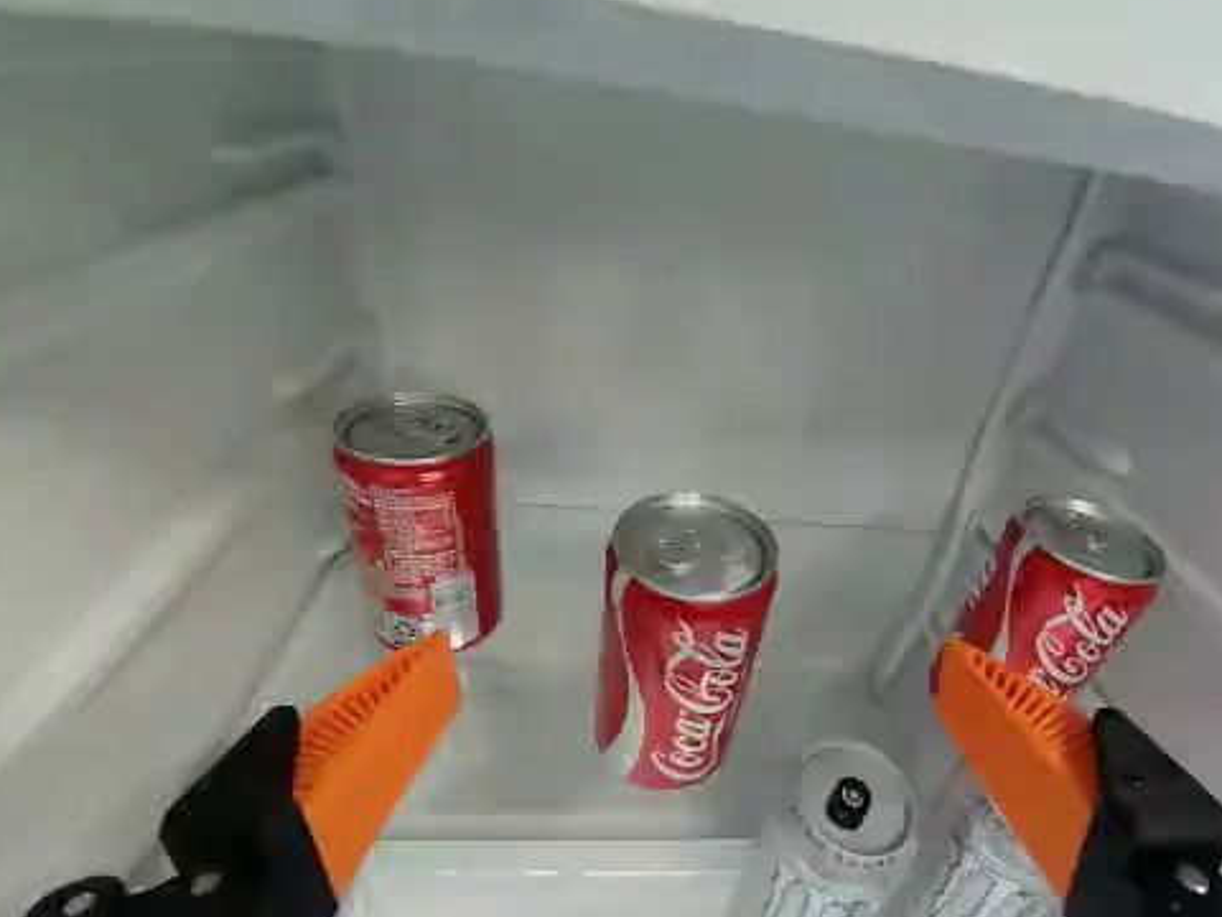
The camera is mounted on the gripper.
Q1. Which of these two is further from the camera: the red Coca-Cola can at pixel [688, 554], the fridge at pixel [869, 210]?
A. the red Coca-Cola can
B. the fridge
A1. B

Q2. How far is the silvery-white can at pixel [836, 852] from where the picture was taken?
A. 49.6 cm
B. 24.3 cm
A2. B

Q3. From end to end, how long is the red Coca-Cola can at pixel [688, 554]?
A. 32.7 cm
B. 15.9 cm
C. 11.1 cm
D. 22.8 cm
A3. C

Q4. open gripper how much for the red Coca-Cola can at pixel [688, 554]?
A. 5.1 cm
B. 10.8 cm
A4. A

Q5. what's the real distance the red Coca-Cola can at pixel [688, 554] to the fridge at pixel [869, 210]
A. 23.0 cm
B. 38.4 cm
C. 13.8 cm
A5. A

